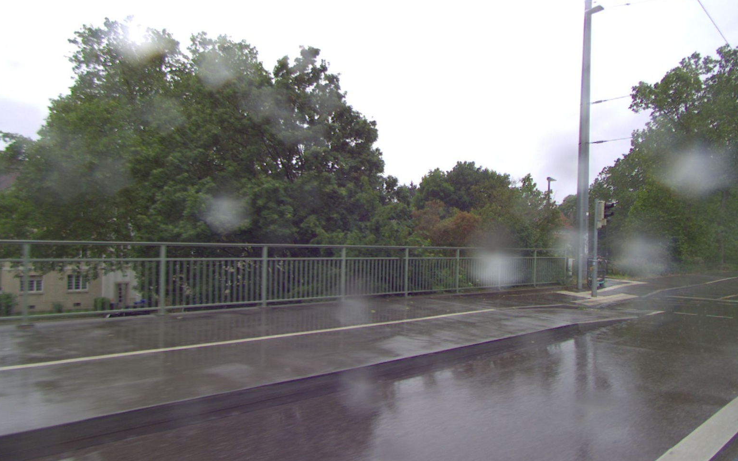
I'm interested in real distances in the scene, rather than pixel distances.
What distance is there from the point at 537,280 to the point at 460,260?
13.9ft

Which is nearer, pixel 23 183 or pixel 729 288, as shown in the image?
pixel 729 288

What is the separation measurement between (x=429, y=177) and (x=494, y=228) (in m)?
39.5

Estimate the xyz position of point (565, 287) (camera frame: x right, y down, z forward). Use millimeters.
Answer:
(7076, 2003, 17415)

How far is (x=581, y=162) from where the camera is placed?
818 inches

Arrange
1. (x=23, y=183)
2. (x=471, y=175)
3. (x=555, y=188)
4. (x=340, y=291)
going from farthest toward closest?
(x=471, y=175)
(x=23, y=183)
(x=555, y=188)
(x=340, y=291)

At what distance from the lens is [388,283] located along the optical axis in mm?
12351

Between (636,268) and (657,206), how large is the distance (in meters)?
8.79

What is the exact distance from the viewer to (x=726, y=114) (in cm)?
2682

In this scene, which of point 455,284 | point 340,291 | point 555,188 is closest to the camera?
point 340,291

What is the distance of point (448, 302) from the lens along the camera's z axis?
11457mm

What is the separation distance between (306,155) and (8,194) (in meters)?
22.4

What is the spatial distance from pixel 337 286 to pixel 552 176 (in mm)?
14331

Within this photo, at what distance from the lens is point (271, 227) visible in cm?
1412

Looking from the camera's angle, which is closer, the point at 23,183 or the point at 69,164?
the point at 23,183

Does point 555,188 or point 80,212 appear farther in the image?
point 80,212

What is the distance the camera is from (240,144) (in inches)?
810

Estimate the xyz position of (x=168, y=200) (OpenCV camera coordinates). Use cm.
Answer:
(-679, -97, 1580)

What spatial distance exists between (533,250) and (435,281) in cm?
566

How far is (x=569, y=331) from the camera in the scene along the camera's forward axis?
9.01 meters

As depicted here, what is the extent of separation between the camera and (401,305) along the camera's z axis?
10.6m

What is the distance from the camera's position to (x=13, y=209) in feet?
87.9

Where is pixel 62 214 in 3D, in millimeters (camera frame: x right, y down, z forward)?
(-16154, -796, 24355)
